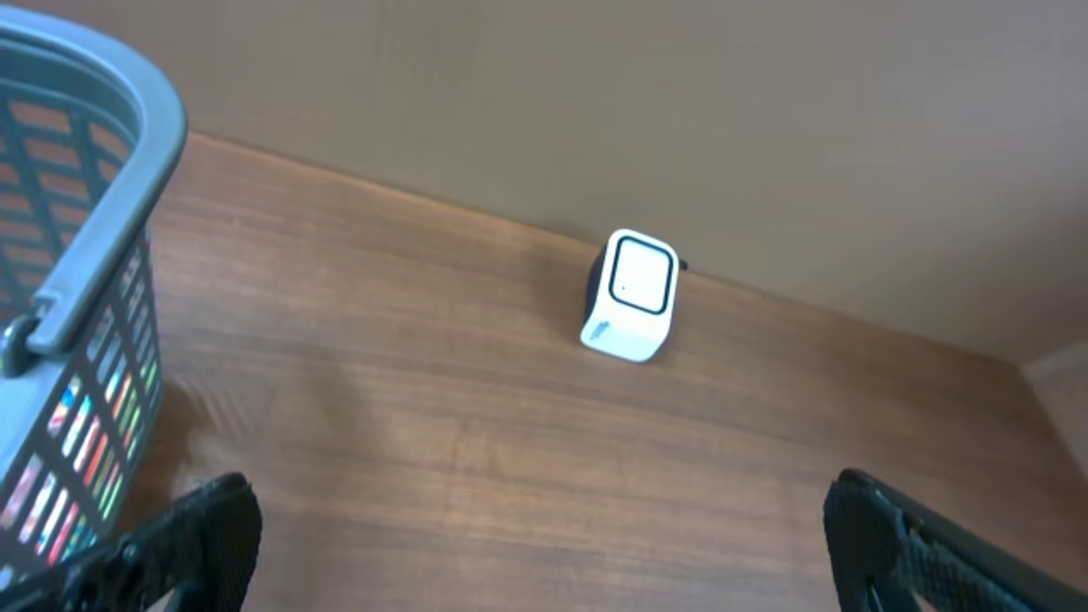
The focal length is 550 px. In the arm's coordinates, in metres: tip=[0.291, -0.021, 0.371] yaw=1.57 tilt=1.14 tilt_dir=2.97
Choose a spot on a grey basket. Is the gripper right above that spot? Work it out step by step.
Grey basket: at (92, 113)
Spot straight below the gripper: below the picture
Offset right in the picture ≈ -0.192 m
Offset up in the picture ≈ 0.212 m
Picture right, in the arm's axes = (cos(yaw), sin(yaw)) = (cos(1.57), sin(1.57)) = (0.001, 1.000)
Picture up, in the arm's axes = (-sin(yaw), cos(yaw)) = (-1.000, 0.001)
Move = offset right × picture right + offset up × picture up = -0.192 × (0.001, 1.000) + 0.212 × (-1.000, 0.001) = (-0.212, -0.192) m
Target = tip + move = (0.291, -0.021) + (-0.212, -0.192) = (0.079, -0.213) m
Distance to move = √((-0.212)² + (-0.192)²) = 0.286 m
Lined up (within 0.02 m)? 0.286 ≥ 0.02, so no
